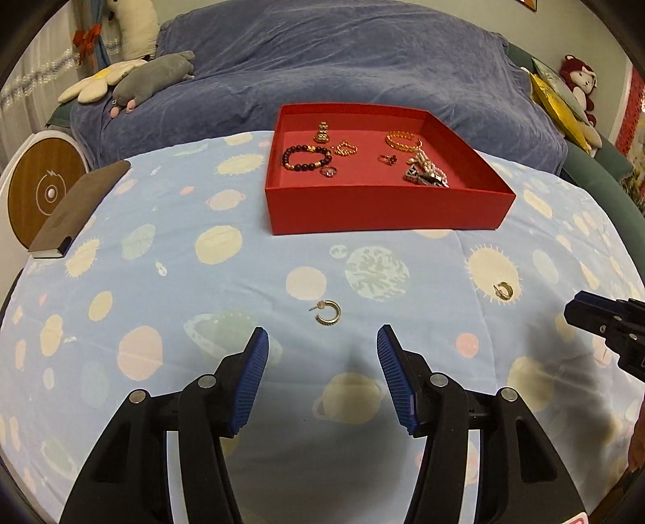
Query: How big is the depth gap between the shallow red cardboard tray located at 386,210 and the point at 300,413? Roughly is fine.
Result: 7 cm.
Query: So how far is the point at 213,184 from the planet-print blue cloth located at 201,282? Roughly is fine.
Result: 14 cm.
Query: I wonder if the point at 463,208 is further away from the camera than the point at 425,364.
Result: Yes.
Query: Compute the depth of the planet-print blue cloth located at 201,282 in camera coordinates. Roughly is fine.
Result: 18 cm.
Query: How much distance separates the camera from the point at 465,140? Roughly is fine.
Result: 70 cm.
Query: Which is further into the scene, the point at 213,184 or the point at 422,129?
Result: The point at 422,129.
